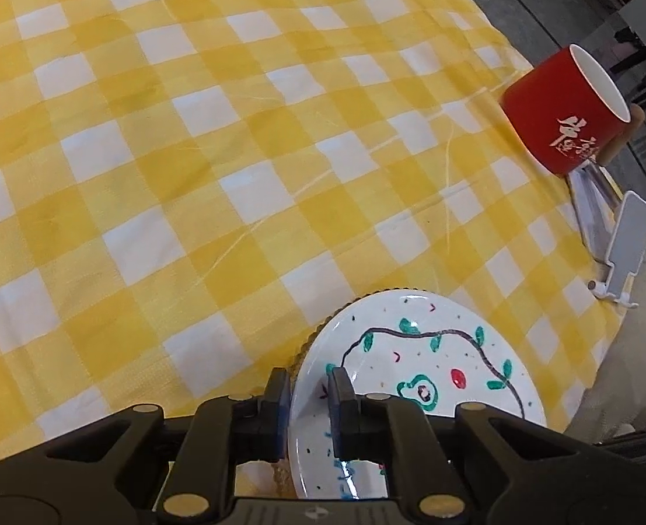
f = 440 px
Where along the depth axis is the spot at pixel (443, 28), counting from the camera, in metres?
around 0.365 m
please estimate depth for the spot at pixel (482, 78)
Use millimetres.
around 357 mm
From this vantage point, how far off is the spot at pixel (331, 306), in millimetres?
around 207 mm
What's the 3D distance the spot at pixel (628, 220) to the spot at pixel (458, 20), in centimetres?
around 26.0 cm
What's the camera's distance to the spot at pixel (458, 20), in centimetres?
around 38.8 cm
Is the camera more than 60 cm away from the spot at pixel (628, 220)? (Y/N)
N
